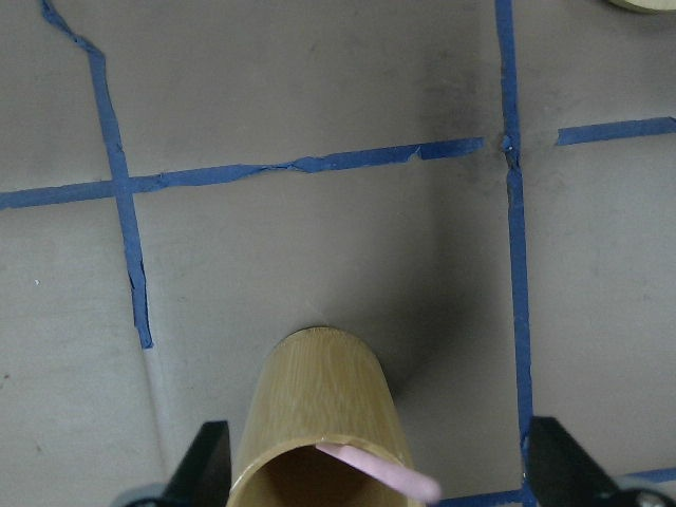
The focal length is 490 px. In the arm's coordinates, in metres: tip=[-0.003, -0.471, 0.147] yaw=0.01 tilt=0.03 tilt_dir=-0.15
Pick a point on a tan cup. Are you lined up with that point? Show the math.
Tan cup: pixel (322, 391)
Where the gripper would land: (352, 322)
Gap right in the picture: about -0.019 m
Gap up in the picture: about -0.010 m
Picture right, in the arm's axes = (cos(yaw), sin(yaw)) = (cos(0.01), sin(0.01)) = (1.000, 0.010)
Picture up, in the arm's axes = (-sin(yaw), cos(yaw)) = (-0.010, 1.000)
Move = gap right * picture right + gap up * picture up = -0.019 * (1.000, 0.010) + (-0.010) * (-0.010, 1.000) = (-0.019, -0.010) m
Target = tip + move = (-0.003, -0.471) + (-0.019, -0.010) = (-0.022, -0.481) m
Distance to move = sqrt((-0.019)^2 + (-0.010)^2) = 0.021 m
Lined up (within 0.02 m)? 0.021 >= 0.02, so no
